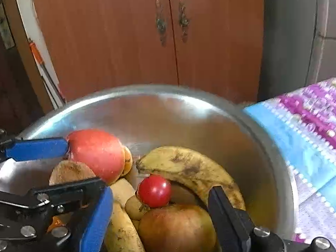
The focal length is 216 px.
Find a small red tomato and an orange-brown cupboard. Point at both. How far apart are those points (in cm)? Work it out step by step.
Small red tomato: at (155, 190), depth ≈ 17.0 cm
Orange-brown cupboard: at (147, 17), depth ≈ 60.1 cm
Difference in the image plane ≈ 41.1 cm
Depth difference = 60.1 - 17.0 = 43.1 cm
Straight-line distance = √(difference in the image plane² + depth difference²) = √(41.1² + 43.1²) = 59.6 cm
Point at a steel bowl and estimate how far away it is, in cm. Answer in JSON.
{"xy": [196, 112], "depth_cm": 24.1}
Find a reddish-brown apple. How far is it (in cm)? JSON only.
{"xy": [179, 239], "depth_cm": 13.7}
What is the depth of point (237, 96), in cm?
91.9
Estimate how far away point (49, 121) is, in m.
0.248
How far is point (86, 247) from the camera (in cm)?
7.4
